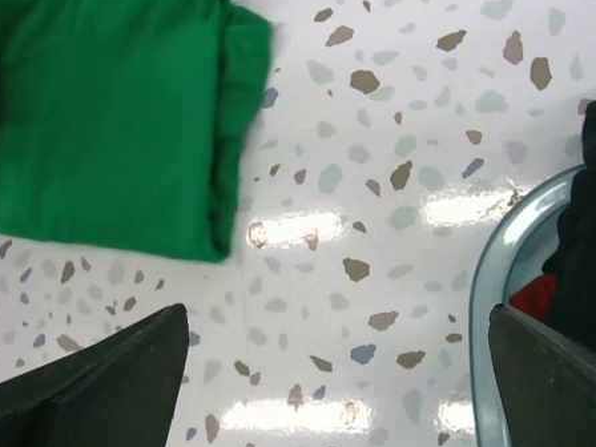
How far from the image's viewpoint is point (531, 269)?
0.872 feet

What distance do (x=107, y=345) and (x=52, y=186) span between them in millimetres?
368

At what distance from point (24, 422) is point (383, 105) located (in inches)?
12.29

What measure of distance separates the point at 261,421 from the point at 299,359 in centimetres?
5.4

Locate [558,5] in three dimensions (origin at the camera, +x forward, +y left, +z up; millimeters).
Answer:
(314, -159, 133)

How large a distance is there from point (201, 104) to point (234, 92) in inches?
1.01

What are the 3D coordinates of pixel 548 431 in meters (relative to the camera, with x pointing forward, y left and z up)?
(0.100, -0.051, -0.042)

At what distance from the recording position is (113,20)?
1.403 feet

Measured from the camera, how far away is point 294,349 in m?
0.362

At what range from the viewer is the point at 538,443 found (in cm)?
10.6

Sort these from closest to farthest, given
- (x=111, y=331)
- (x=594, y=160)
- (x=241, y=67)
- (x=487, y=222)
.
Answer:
(x=594, y=160) < (x=487, y=222) < (x=241, y=67) < (x=111, y=331)

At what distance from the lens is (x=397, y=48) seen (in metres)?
0.352

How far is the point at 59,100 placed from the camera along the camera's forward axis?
444 millimetres

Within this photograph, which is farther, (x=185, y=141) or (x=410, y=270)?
(x=185, y=141)

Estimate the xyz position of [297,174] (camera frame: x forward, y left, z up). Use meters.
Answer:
(0.373, 0.000, 0.034)

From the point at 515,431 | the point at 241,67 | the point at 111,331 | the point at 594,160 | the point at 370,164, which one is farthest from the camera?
the point at 111,331

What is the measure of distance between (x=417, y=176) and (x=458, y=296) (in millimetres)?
82

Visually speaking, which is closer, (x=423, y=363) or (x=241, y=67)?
(x=423, y=363)

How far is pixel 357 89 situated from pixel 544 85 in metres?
0.120

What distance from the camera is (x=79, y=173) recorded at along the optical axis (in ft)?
1.417

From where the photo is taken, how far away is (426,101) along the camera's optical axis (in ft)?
1.119

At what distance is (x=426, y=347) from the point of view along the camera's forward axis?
12.89 inches

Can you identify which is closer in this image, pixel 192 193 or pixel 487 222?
pixel 487 222
